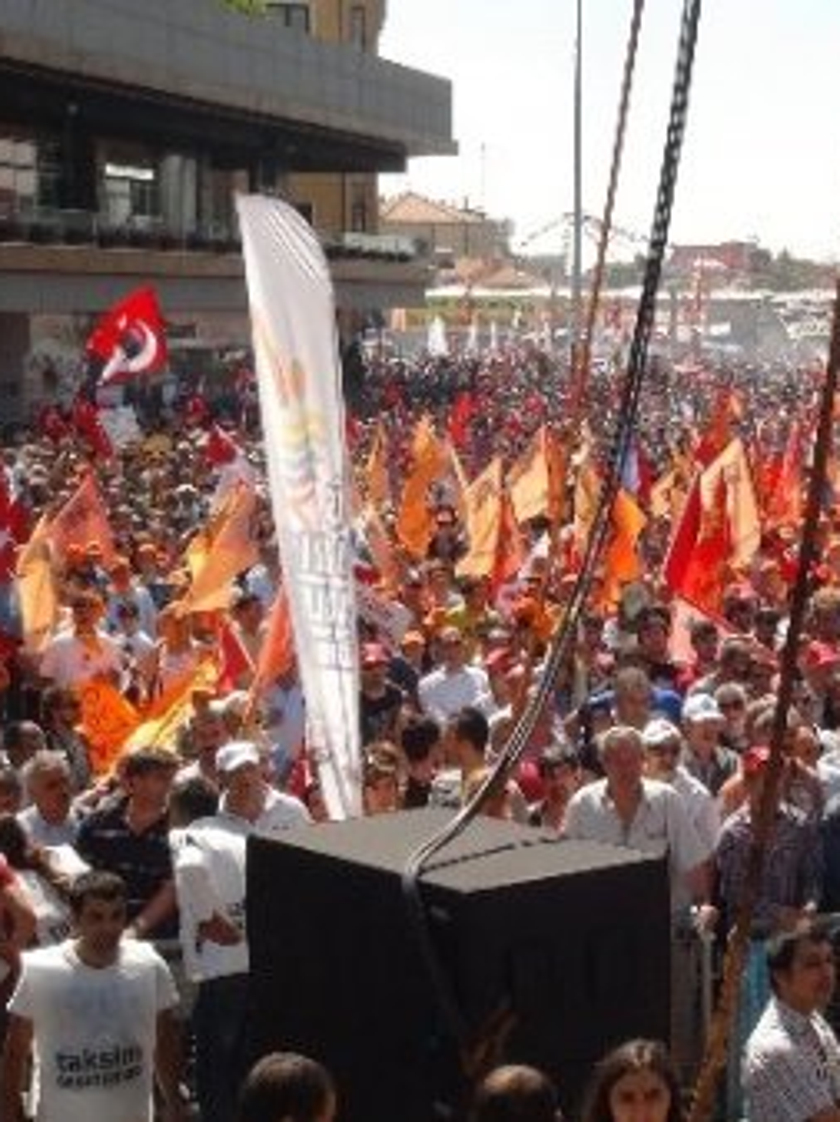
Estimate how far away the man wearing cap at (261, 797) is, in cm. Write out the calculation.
Edge pixels: (223, 745), (290, 829)
Real size ≈ 34.4 cm
Size in pixels = sqrt((290 - 223)^2 + (829 - 745)^2) = 107 px
Focal length ≈ 2470 px
Distance from the camera = focal length * real size / size in pixels = 2470 * 34.4 / 107 = 794.1 cm
